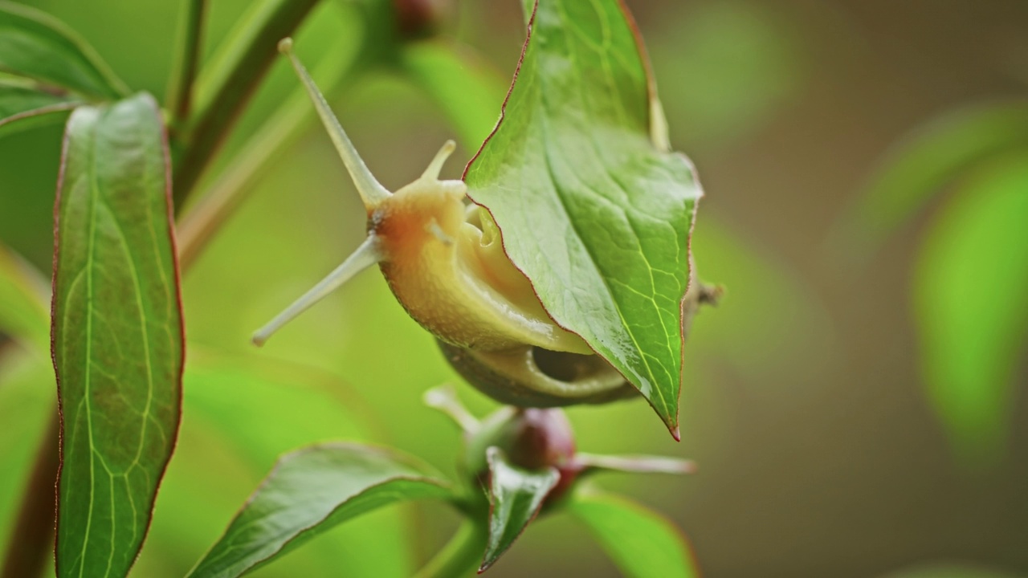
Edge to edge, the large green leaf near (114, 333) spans 0.010 m.
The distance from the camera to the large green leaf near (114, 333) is 0.111 m.
